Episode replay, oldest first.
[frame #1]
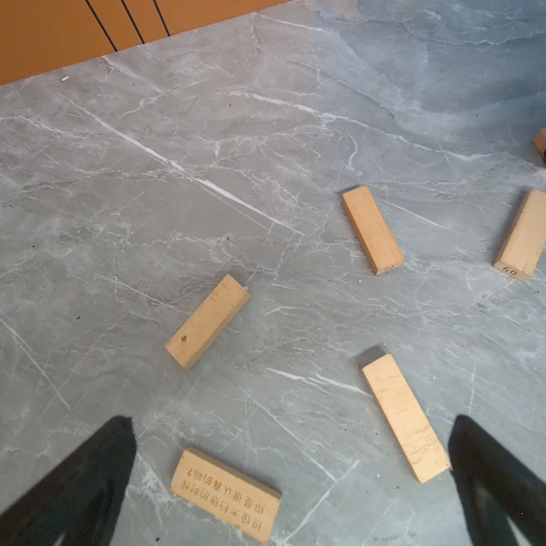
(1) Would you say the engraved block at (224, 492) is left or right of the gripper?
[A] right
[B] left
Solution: B
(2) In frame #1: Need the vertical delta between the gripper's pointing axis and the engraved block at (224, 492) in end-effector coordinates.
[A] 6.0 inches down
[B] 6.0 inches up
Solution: A
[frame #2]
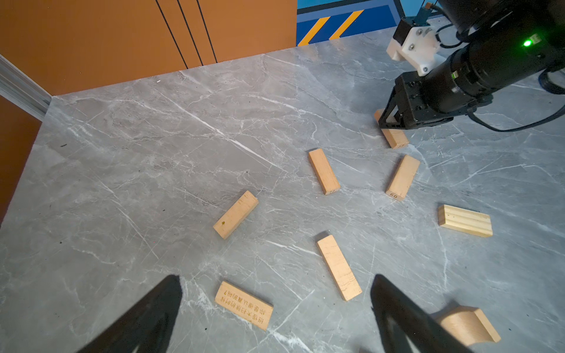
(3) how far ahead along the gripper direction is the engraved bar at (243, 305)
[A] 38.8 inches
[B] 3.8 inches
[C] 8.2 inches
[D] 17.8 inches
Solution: B
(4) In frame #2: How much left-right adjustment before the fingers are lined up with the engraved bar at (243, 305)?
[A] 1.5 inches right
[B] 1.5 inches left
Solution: B
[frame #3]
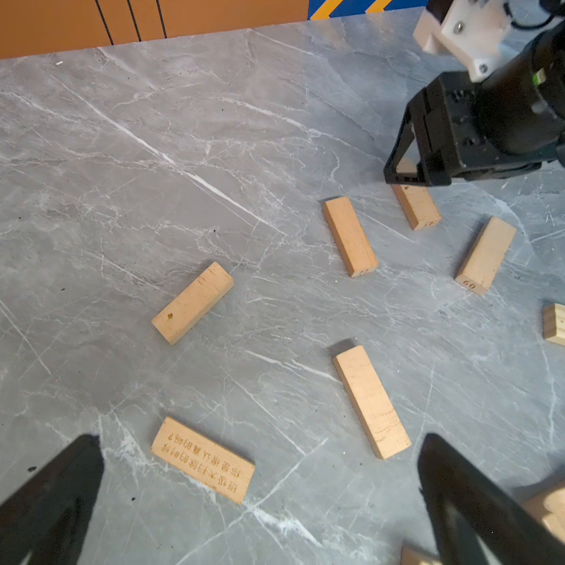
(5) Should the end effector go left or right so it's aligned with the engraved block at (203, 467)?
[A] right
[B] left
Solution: B
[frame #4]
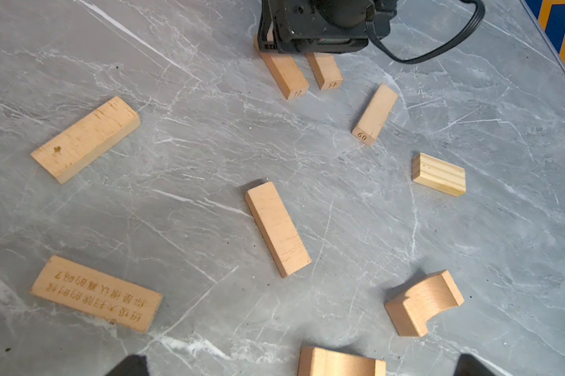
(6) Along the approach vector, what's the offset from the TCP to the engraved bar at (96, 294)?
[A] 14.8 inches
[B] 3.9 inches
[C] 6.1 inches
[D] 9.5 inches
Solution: B
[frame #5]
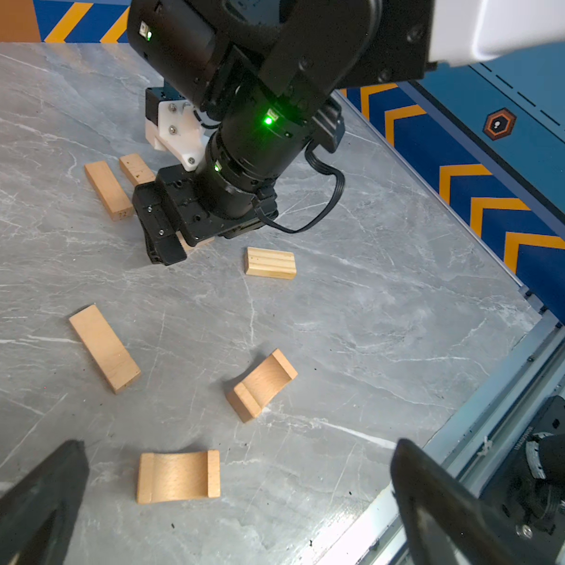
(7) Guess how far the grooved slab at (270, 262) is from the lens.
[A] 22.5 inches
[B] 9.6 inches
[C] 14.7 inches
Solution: C
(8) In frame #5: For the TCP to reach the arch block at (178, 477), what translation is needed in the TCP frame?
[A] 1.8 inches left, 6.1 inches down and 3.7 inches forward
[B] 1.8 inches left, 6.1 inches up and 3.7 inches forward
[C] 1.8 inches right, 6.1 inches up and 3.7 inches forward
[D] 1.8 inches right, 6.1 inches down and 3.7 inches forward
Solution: A
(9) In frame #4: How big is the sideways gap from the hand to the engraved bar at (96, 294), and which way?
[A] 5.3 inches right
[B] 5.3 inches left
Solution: B
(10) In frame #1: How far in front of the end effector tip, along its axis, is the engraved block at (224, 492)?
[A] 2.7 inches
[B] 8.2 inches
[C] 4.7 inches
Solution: A
